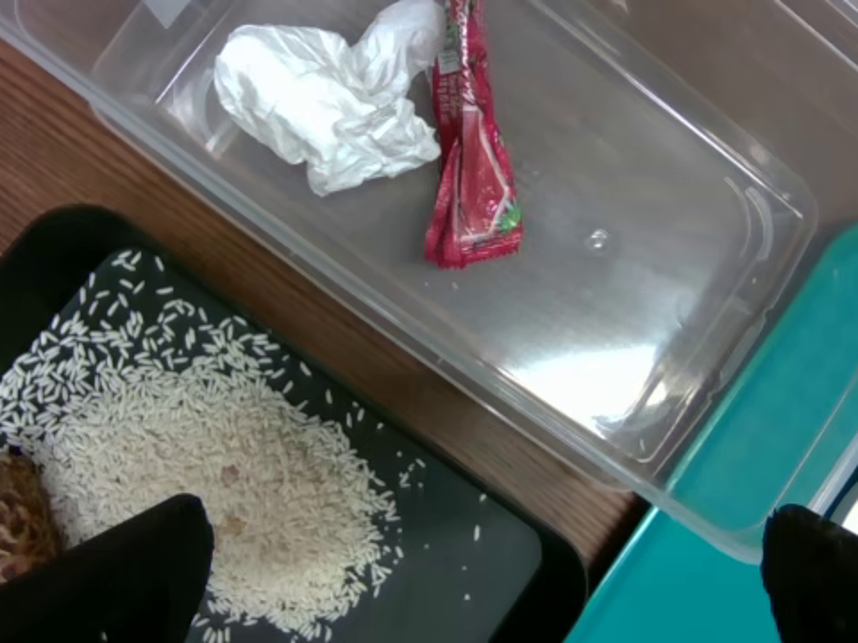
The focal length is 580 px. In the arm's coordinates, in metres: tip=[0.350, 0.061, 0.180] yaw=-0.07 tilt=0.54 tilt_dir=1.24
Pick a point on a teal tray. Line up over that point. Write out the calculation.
Teal tray: at (680, 592)
Where the gripper would land: (428, 419)
Error right in the picture ≈ 0.126 m
Error up in the picture ≈ -0.085 m
Picture right, in the arm's axes = (cos(yaw), sin(yaw)) = (cos(-0.07), sin(-0.07)) = (0.998, -0.070)
Picture up, in the arm's axes = (-sin(yaw), cos(yaw)) = (0.070, 0.998)
Move = error right * picture right + error up * picture up = 0.126 * (0.998, -0.070) + (-0.085) * (0.070, 0.998) = (0.120, -0.094) m
Target = tip + move = (0.350, 0.061) + (0.120, -0.094) = (0.470, -0.033) m
Distance to move = sqrt(0.120^2 + (-0.094)^2) = 0.152 m
Lined up before moving (within 0.02 m)? 0.152 >= 0.02, so no
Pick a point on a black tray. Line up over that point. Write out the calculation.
Black tray: at (517, 568)
Where the gripper would land: (428, 419)
Error right in the picture ≈ 0.044 m
Error up in the picture ≈ -0.071 m
Picture right, in the arm's axes = (cos(yaw), sin(yaw)) = (cos(-0.07), sin(-0.07)) = (0.998, -0.070)
Picture up, in the arm's axes = (-sin(yaw), cos(yaw)) = (0.070, 0.998)
Move = error right * picture right + error up * picture up = 0.044 * (0.998, -0.070) + (-0.071) * (0.070, 0.998) = (0.039, -0.074) m
Target = tip + move = (0.350, 0.061) + (0.039, -0.074) = (0.389, -0.013) m
Distance to move = sqrt(0.039^2 + (-0.074)^2) = 0.084 m
Lined up before moving (within 0.02 m)? 0.084 >= 0.02, so no
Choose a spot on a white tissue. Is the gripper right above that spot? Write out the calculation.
White tissue: at (311, 90)
Where the gripper would land: (428, 419)
Error right in the picture ≈ -0.050 m
Error up in the picture ≈ 0.131 m
Picture right, in the arm's axes = (cos(yaw), sin(yaw)) = (cos(-0.07), sin(-0.07)) = (0.998, -0.070)
Picture up, in the arm's axes = (-sin(yaw), cos(yaw)) = (0.070, 0.998)
Move = error right * picture right + error up * picture up = -0.050 * (0.998, -0.070) + 0.131 * (0.070, 0.998) = (-0.041, 0.134) m
Target = tip + move = (0.350, 0.061) + (-0.041, 0.134) = (0.309, 0.195) m
Distance to move = sqrt((-0.041)^2 + 0.134^2) = 0.140 m
Lined up (within 0.02 m)? 0.140 >= 0.02, so no
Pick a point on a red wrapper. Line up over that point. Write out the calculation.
Red wrapper: at (478, 215)
Where the gripper would land: (428, 419)
Error right in the picture ≈ 0.017 m
Error up in the picture ≈ 0.090 m
Picture right, in the arm's axes = (cos(yaw), sin(yaw)) = (cos(-0.07), sin(-0.07)) = (0.998, -0.070)
Picture up, in the arm's axes = (-sin(yaw), cos(yaw)) = (0.070, 0.998)
Move = error right * picture right + error up * picture up = 0.017 * (0.998, -0.070) + 0.090 * (0.070, 0.998) = (0.023, 0.089) m
Target = tip + move = (0.350, 0.061) + (0.023, 0.089) = (0.373, 0.150) m
Distance to move = sqrt(0.023^2 + 0.089^2) = 0.092 m
Lined up before moving (within 0.02 m)? 0.092 >= 0.02, so no
